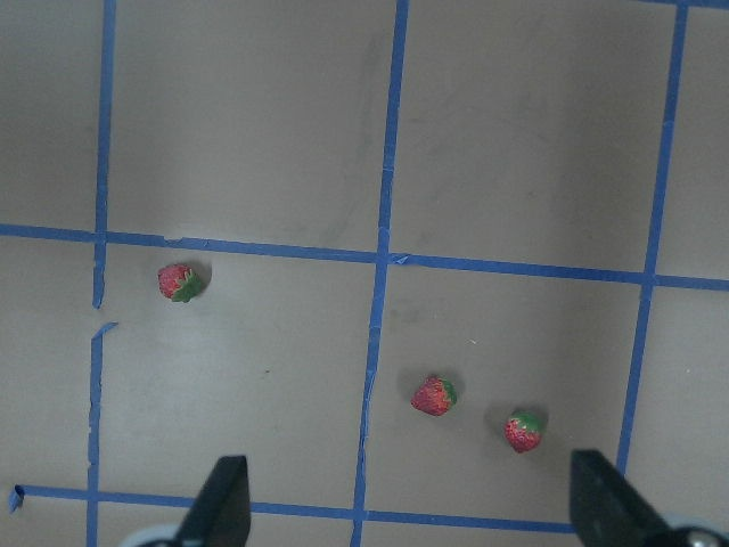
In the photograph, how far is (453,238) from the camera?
1.511 feet

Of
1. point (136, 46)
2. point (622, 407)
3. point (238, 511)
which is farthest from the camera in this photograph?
point (622, 407)

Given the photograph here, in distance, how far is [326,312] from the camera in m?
0.466

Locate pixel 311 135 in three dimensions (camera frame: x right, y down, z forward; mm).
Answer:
(-46, -119, 450)

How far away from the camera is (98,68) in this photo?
1.450 ft

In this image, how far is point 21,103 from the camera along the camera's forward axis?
444 millimetres

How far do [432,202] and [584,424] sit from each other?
0.802 ft

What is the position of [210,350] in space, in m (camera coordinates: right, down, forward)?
(-0.138, 0.066, 0.467)

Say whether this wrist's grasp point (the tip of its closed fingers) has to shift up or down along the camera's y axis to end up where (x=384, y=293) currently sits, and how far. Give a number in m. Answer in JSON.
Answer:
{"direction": "up", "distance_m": 0.042}

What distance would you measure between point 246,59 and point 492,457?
410 millimetres

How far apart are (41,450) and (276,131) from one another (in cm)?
35.2

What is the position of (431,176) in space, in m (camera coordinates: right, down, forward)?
(0.056, -0.085, 0.455)

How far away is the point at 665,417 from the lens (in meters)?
0.479

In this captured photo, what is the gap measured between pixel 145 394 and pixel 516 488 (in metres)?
0.346

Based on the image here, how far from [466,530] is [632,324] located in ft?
0.791

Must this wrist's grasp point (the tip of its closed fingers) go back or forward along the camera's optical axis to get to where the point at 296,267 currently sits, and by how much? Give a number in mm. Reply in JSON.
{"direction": "forward", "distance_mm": 301}

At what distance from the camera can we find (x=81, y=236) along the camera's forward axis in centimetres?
45.4

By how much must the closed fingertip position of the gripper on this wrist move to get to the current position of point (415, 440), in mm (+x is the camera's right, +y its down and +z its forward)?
(32, 92, 318)

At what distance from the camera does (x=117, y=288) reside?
0.459 meters

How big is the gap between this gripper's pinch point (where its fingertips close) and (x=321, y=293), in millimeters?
310

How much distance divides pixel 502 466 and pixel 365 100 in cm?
34.8

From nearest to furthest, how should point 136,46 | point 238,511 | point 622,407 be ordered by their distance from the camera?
1. point 238,511
2. point 136,46
3. point 622,407

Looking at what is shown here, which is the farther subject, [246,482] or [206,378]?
[206,378]

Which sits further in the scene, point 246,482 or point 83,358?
point 83,358

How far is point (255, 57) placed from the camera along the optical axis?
0.443m

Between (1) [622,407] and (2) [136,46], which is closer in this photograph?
(2) [136,46]

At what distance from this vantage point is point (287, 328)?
0.466 metres
